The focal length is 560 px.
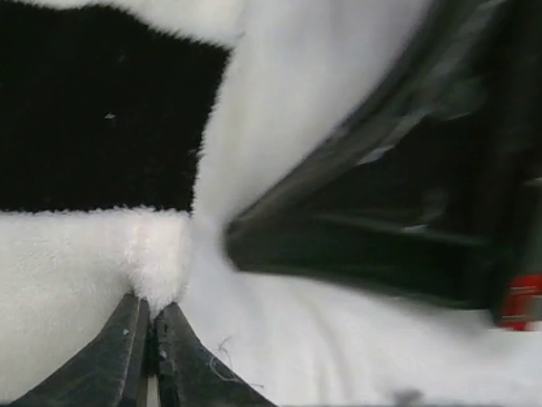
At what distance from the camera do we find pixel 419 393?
0.183 metres

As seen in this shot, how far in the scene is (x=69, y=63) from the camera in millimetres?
179

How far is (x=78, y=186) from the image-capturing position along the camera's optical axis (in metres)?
0.171

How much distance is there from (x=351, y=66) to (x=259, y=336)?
10.0 centimetres

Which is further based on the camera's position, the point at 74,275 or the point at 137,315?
the point at 74,275

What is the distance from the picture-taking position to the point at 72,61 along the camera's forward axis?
0.179m

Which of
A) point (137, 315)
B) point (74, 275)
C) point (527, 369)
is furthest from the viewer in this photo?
point (527, 369)

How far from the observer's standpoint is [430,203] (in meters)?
0.172

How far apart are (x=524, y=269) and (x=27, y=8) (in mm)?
168

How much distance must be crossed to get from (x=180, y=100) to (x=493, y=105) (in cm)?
9.3

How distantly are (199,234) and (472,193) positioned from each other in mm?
82

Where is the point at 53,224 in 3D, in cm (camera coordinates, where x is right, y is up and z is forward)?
(-6.7, -0.6, 16.6)

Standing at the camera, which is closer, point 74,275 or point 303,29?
point 74,275

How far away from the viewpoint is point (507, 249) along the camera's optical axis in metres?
0.164

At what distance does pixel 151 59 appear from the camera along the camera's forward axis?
7.44 inches

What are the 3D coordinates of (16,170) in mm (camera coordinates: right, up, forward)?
(-80, 11, 167)

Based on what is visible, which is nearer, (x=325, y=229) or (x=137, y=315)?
(x=137, y=315)

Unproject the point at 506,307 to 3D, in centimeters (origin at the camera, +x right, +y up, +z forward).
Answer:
(6.3, -2.9, 16.8)

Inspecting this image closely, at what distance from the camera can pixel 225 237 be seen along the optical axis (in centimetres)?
19.0

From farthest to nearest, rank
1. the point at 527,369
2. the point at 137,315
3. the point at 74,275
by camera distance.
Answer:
the point at 527,369, the point at 74,275, the point at 137,315

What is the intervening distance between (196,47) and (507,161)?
102 mm

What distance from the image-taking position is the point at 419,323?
0.190m

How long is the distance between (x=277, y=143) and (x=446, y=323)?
80mm
